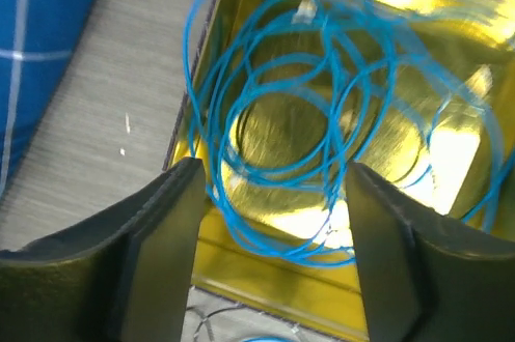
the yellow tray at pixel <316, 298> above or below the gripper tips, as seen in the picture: Below.
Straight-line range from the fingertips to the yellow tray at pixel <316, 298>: 9.9 centimetres.
